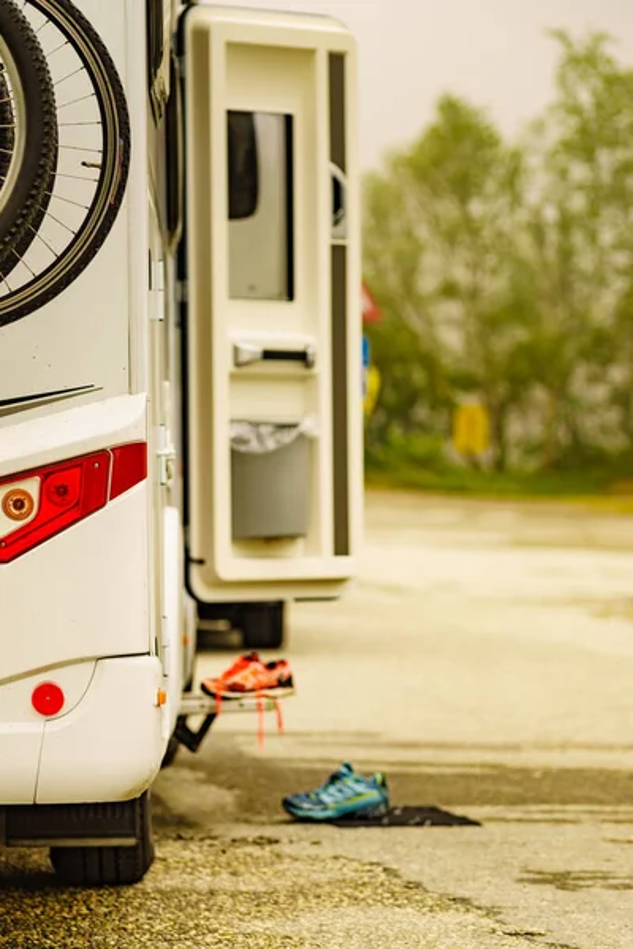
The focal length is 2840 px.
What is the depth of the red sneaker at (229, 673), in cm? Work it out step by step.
Opposite edges: (203, 693), (259, 656)
Actual size across the line of sight ~ 24.0 cm
Apparent size = sqrt((259 - 203)**2 + (693 - 656)**2) = 67 px
Depth = focal length * actual size / apparent size = 2840 * 24.0 / 67 = 1017.3 cm
